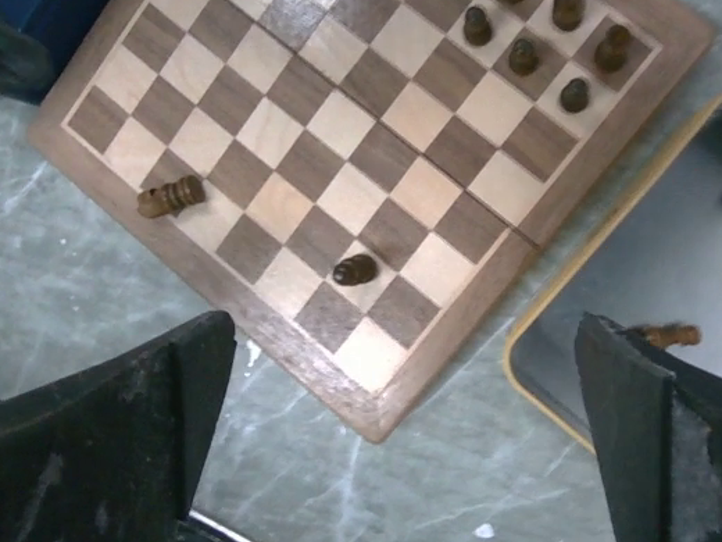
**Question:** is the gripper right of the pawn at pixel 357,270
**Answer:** Yes.

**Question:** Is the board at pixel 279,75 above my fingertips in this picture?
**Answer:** Yes.

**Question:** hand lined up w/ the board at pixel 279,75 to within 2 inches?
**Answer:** No.

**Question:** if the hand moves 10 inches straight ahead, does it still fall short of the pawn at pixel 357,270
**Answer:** No.

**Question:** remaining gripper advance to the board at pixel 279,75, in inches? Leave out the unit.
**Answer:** 8.4

